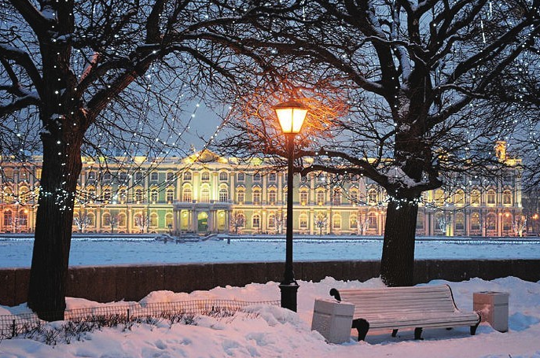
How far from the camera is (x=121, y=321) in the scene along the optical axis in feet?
31.1

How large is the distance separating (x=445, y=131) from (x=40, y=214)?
6.69 metres

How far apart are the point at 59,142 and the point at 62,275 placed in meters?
1.74

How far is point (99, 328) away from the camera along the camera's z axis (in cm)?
901

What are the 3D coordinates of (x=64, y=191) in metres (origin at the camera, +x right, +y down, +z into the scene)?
(-2.68, 0.16, 10.41)

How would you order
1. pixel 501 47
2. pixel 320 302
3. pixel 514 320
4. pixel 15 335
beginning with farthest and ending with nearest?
pixel 501 47
pixel 514 320
pixel 320 302
pixel 15 335

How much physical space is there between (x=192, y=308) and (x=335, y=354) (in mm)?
2812

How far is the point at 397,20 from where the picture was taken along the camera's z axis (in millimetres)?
14783

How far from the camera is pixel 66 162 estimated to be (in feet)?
34.6

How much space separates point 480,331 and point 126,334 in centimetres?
528

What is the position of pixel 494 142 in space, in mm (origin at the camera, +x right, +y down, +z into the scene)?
(4384, -706, 15269)

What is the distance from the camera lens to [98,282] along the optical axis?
12.9m

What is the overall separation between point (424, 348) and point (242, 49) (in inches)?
176

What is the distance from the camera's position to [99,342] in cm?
844

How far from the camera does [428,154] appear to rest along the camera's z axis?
536 inches

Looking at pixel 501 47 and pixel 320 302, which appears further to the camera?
pixel 501 47

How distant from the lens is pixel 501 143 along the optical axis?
1714 centimetres

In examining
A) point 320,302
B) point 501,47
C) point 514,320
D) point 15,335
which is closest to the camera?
point 15,335

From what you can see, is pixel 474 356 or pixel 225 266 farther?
pixel 225 266

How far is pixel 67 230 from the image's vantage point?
34.7ft

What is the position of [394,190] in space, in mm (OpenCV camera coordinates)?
(2245, 212, 14111)

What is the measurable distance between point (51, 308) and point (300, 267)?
611cm

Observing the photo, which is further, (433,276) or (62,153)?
(433,276)
